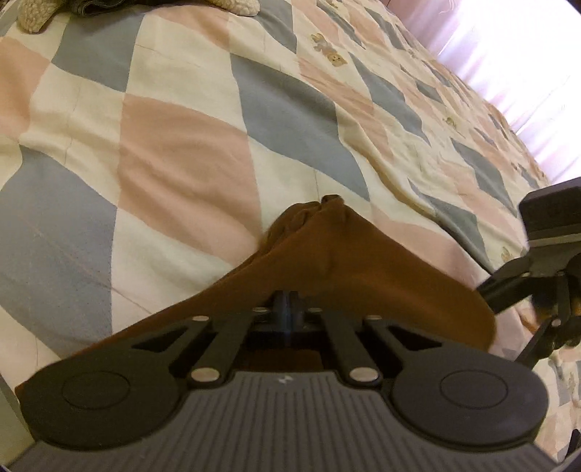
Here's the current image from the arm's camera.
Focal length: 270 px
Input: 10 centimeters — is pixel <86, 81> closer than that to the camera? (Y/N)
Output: N.
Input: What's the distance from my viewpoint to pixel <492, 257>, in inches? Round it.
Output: 12 inches.
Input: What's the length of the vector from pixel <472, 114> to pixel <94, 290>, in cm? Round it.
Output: 98 centimeters.
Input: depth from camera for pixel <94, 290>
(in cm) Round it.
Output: 13 centimeters.
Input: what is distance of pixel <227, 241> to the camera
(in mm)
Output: 177 millimeters.
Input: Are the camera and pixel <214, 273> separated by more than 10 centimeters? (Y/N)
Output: Y.
